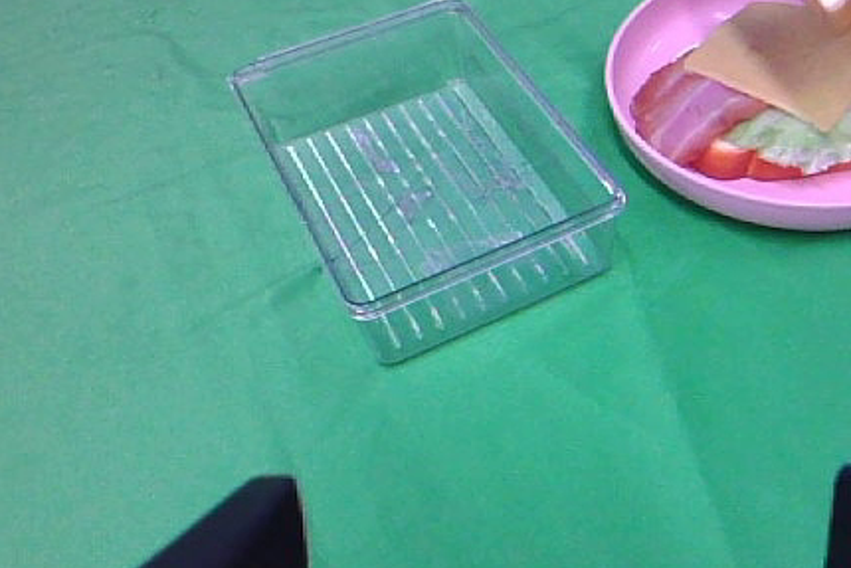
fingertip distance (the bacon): 16.0 inches
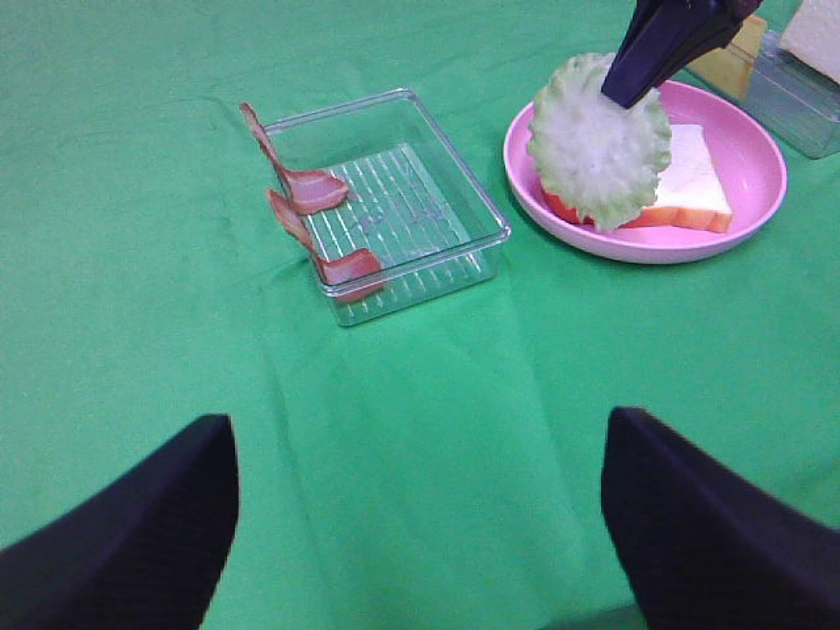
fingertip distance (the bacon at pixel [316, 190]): 17.0 inches
